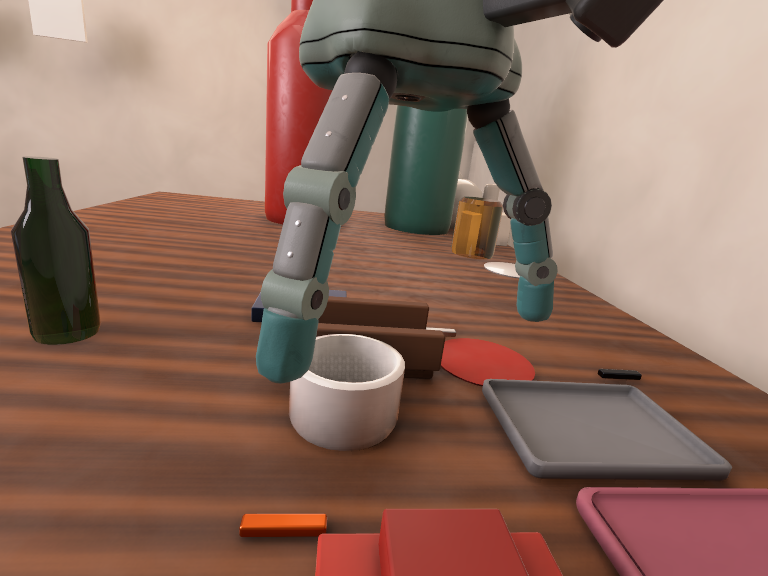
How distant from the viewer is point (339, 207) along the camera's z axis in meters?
0.13

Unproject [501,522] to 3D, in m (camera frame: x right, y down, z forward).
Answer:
(0.057, 0.114, 0.195)

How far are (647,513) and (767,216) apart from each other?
758mm

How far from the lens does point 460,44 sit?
0.451 ft

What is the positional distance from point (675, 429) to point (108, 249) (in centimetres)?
87.5

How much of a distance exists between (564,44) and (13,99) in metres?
2.68

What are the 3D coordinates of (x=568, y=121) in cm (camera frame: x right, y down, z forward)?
(64.9, -58.6, 141.5)

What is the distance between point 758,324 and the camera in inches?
29.15

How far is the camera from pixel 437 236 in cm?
122.6

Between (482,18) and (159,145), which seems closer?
(482,18)

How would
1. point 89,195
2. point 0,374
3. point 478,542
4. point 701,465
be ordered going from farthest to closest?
point 89,195 > point 0,374 > point 701,465 > point 478,542

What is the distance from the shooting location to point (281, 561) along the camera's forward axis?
0.22m

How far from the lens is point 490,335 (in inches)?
21.67

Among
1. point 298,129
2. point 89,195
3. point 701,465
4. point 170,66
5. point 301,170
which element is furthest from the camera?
point 89,195

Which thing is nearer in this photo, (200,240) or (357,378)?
(357,378)

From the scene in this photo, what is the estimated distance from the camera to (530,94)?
172.1cm

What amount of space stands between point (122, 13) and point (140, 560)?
266.4 cm

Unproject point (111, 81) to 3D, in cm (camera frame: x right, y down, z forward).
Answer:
(-144.0, -109.1, 212.5)

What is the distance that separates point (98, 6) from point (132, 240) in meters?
2.01

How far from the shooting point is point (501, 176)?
0.624 ft

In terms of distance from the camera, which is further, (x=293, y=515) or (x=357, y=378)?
(x=357, y=378)

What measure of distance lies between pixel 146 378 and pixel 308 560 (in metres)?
0.24

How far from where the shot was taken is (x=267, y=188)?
114.1 cm
